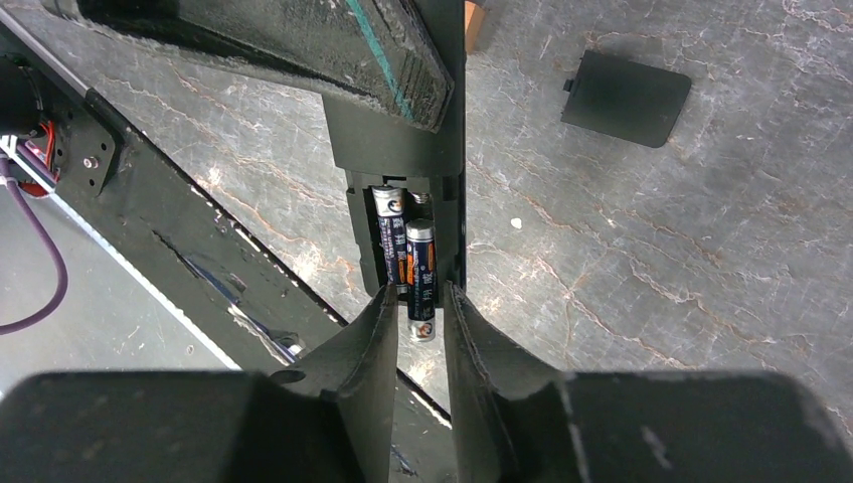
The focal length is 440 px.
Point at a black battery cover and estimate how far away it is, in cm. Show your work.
Pixel: (626, 98)
Edges: (565, 81), (679, 114)
Size in the image = √((679 − 565)² + (114 − 81)²) = 119 px
True size ≈ 6.1 cm
Depth = focal length × true size / size in the image = 440 × 6.1 / 119 = 22.6 cm
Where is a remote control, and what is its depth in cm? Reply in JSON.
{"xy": [403, 141], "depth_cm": 11.6}
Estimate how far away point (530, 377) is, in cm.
7.1
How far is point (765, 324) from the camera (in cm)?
24.4
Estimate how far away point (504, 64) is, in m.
0.25
